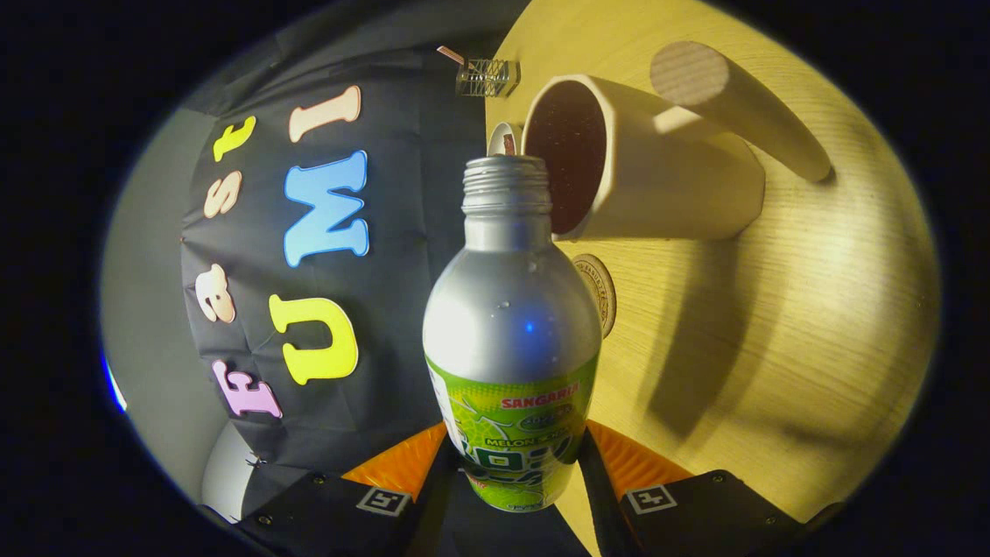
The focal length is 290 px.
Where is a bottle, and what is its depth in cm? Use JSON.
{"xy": [513, 323], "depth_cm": 7.7}
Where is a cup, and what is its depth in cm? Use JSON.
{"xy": [656, 176], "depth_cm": 8.9}
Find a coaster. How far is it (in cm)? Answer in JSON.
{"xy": [591, 268], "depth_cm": 30.0}
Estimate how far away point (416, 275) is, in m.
0.760
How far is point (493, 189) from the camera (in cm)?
7.7
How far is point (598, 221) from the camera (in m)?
0.105
